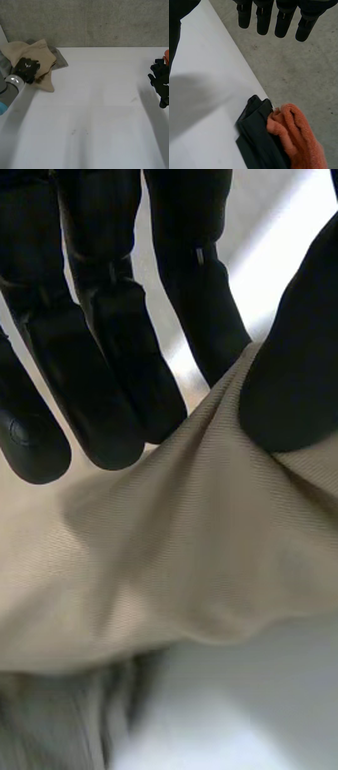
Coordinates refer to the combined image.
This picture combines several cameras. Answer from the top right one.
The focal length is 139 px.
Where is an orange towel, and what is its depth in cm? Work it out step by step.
Pixel: (298, 137)
Endpoints: (284, 149), (312, 132)
Size in the image = √((312 - 284)² + (149 - 132)²) = 33 px
True size ≈ 6.3 cm
Distance from the camera = focal length × true size / size in the image = 139 × 6.3 / 33 = 26.5 cm
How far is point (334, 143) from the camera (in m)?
0.62
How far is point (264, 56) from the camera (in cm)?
65.7
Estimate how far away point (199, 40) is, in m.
0.36
